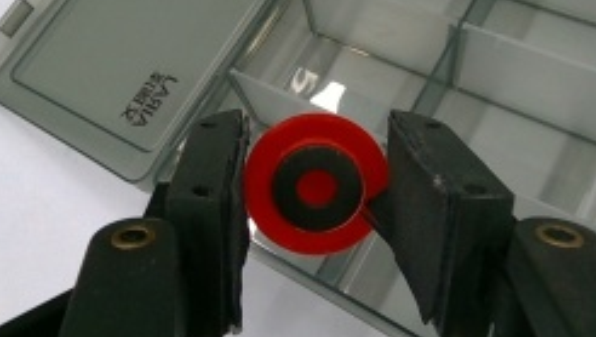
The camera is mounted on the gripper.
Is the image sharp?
No, it is somewhat soft and grainy, though the main shapes are clear.
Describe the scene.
Two black gripper fingers are positioned on either side of a round red object with a black ring on it. Behind it is an open, translucent gray plastic case with divided compartments. The case rests on a pale surface.
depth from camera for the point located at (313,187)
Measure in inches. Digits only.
4
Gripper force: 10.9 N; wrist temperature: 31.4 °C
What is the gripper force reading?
10.9 N
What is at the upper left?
It is the gray lid of a plastic case, with dark lettering on it.
